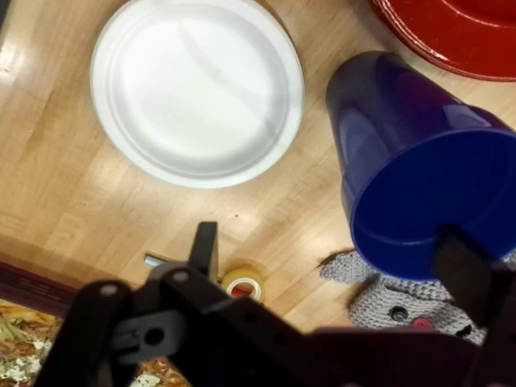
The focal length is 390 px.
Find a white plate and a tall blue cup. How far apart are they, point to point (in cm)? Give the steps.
White plate: pixel (197, 79), depth: about 28.9 cm
Tall blue cup: pixel (441, 168), depth: about 22.6 cm
Difference in the image plane: about 16.4 cm
Depth difference = 28.9 - 22.6 = 6.3 cm
Straight-line distance = sqrt(difference in the image plane^2 + depth difference^2) = sqrt(16.4^2 + 6.3^2) = 17.6 cm
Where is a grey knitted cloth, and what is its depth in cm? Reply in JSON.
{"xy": [386, 293], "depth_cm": 40.2}
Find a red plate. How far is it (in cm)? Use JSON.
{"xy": [491, 39], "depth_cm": 26.3}
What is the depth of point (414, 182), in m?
0.233
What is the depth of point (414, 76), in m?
0.230
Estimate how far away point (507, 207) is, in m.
0.203
